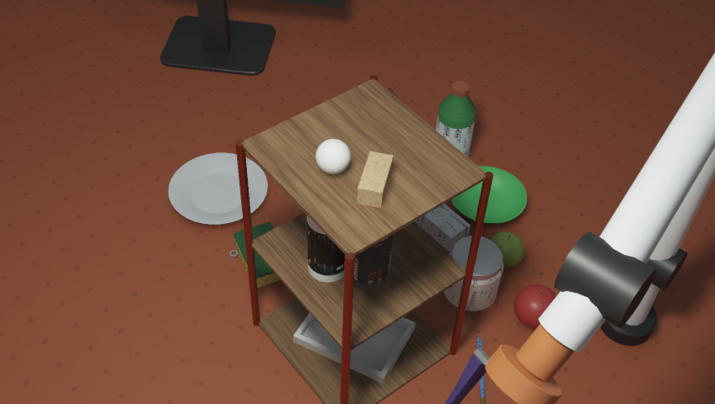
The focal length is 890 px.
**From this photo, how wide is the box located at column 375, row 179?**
0.1 feet

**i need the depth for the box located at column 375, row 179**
3.4 feet

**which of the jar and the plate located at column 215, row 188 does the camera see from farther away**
the plate

